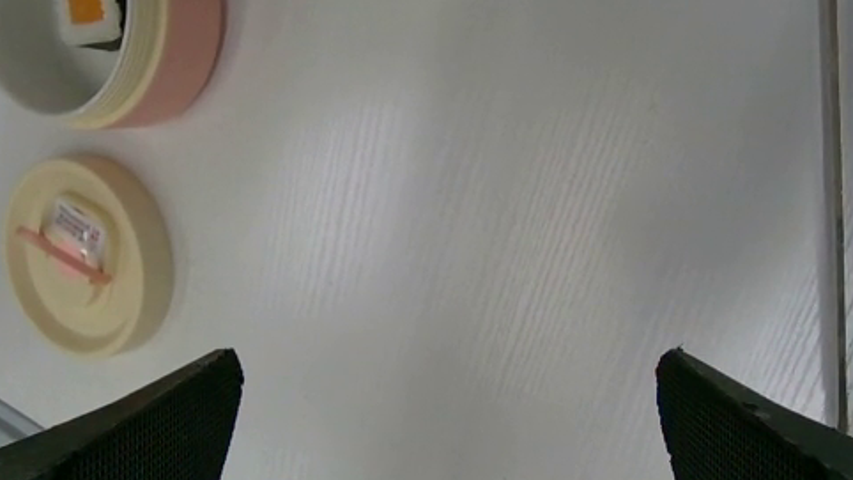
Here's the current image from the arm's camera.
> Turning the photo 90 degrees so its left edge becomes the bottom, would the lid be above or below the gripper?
Below
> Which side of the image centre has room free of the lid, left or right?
Right
